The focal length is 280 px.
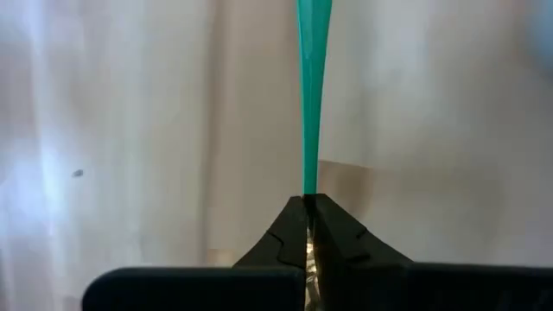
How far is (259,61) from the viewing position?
0.108 metres

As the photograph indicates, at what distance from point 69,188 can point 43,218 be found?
2.5 centimetres

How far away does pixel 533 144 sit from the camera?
0.102 metres

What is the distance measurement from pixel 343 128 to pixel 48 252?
163 millimetres

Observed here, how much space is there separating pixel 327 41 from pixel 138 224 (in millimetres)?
118

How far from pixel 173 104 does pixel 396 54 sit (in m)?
0.090

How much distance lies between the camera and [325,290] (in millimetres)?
75

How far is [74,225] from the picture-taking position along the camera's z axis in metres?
0.139

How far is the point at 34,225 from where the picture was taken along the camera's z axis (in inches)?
5.60

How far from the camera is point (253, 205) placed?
124 millimetres

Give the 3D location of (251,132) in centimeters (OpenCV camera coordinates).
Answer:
(-1.1, -1.1, 11.6)

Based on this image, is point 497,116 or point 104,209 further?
point 104,209

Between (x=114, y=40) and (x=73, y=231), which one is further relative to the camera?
(x=73, y=231)

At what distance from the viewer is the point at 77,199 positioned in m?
0.135

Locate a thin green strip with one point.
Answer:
(310,86)

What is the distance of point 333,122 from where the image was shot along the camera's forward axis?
110 mm

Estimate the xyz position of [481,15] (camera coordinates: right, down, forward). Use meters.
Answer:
(0.069, -0.049, 0.095)
